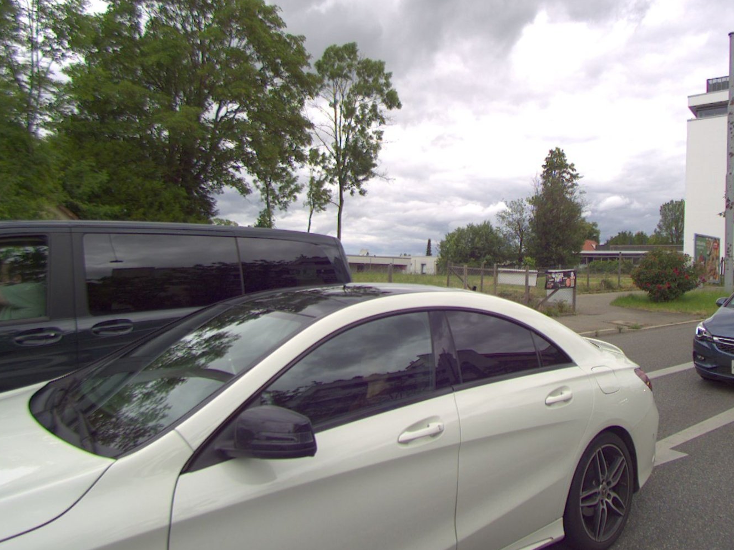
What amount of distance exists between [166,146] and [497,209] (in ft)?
141

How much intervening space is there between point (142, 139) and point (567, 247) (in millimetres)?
47190

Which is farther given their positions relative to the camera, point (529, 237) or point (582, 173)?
point (582, 173)

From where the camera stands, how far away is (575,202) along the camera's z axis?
59.1 m

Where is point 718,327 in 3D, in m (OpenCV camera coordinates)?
(4.33, 0.62, 6.40)

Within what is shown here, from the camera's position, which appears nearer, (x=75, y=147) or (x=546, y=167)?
(x=75, y=147)

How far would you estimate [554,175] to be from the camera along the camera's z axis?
56680 millimetres

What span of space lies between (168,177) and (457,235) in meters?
34.6

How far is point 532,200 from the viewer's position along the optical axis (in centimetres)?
6610

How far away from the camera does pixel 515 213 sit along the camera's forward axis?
196ft

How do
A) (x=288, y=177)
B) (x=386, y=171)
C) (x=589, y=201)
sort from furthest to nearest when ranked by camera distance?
(x=589, y=201), (x=288, y=177), (x=386, y=171)

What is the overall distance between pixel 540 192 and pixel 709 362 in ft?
189

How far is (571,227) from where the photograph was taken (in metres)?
59.1

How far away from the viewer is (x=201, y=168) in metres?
27.6

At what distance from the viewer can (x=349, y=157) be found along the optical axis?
35138 mm

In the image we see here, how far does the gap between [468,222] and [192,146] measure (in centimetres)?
3688

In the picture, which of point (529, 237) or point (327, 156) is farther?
point (529, 237)

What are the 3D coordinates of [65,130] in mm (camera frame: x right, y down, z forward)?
(-12361, -5770, 24065)

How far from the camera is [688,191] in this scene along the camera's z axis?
234ft

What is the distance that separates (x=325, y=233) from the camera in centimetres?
527

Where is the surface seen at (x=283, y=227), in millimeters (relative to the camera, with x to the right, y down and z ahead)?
(-740, -415, 5085)

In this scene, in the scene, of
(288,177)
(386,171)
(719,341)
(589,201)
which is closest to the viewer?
(719,341)

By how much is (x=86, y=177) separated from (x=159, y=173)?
2.89 metres
